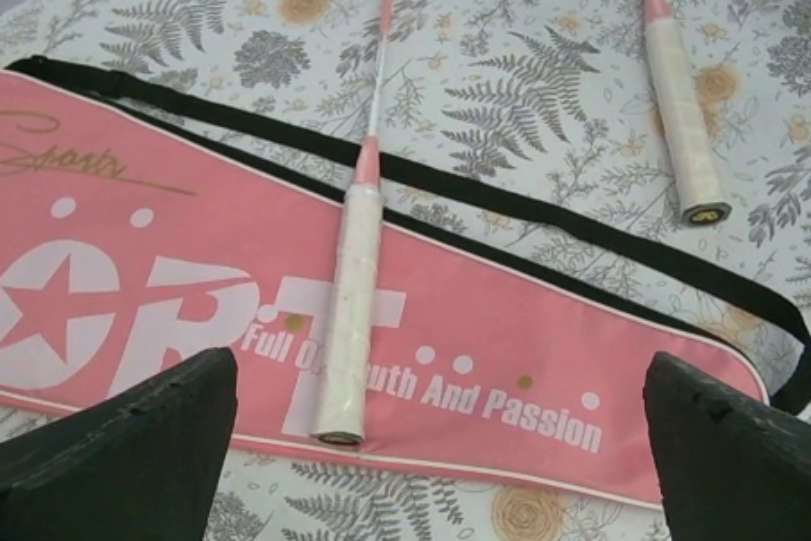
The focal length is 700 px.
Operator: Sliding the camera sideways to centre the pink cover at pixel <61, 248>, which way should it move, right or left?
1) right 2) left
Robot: 2
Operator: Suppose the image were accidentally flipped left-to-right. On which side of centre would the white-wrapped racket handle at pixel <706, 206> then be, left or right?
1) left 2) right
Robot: 1
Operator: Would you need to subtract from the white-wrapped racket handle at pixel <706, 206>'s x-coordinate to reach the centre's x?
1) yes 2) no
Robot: 1
